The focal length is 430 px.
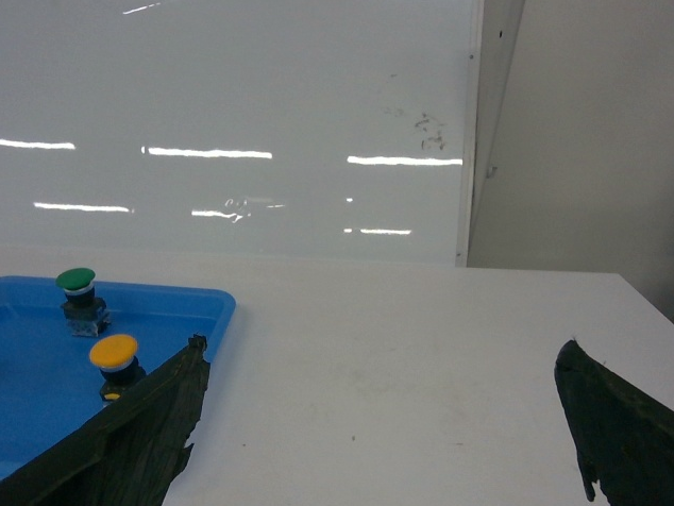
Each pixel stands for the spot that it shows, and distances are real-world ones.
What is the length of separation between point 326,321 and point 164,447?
1.512 ft

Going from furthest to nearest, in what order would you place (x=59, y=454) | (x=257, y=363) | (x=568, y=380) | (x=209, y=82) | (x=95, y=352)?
(x=209, y=82) > (x=257, y=363) > (x=95, y=352) > (x=568, y=380) > (x=59, y=454)

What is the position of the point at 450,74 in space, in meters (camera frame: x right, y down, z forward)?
(0.177, -0.279, 0.665)

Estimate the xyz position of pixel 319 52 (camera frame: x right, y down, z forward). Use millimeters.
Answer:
(-27, -307, 654)

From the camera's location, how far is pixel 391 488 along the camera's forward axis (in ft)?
1.16

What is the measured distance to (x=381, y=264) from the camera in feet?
2.21

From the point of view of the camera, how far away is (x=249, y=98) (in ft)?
2.17

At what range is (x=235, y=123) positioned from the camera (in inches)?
26.27

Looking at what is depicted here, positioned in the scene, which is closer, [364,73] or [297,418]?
[297,418]

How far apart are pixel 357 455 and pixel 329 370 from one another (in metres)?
0.11

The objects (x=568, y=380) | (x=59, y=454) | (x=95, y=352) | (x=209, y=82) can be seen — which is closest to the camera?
(x=59, y=454)

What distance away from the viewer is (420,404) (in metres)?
0.43

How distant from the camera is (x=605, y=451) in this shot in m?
0.08

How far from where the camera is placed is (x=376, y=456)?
38.0 cm

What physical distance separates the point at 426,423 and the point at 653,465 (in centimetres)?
36.6

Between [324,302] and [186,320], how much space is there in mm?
177

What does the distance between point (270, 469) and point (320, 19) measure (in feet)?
2.00

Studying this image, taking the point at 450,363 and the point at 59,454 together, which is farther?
the point at 450,363

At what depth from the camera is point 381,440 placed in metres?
0.39

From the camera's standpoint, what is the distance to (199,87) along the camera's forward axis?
0.66 m

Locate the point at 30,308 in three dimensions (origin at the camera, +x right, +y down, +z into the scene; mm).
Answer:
(-382, 70, 529)

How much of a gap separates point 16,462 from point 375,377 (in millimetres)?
331

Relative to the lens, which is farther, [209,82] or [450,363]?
[209,82]
